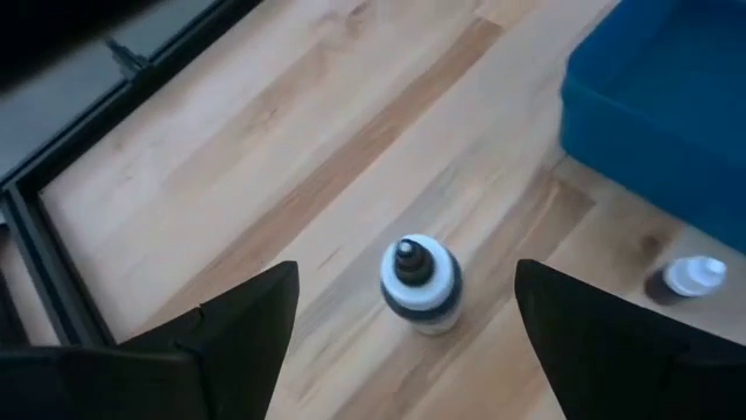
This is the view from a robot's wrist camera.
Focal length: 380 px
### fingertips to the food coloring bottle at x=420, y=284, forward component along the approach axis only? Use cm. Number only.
2.6

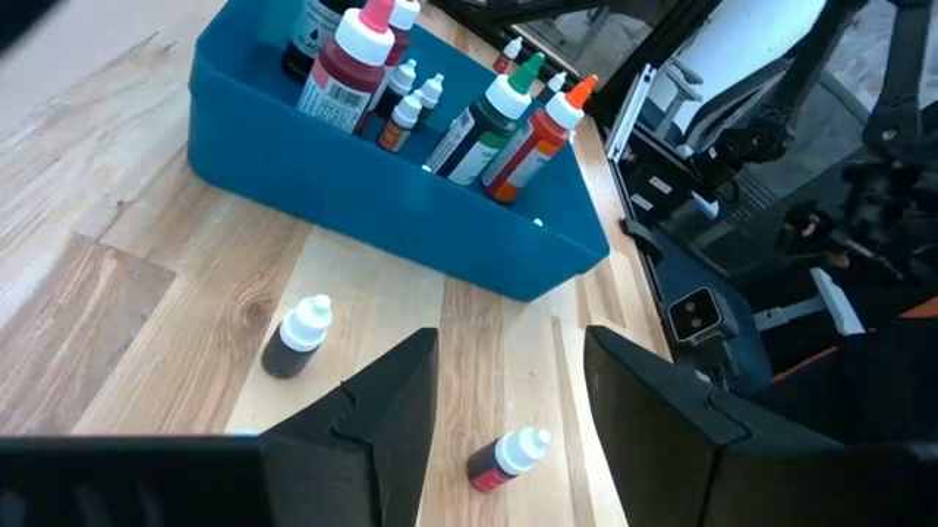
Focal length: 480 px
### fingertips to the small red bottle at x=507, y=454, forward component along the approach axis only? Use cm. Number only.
7.6

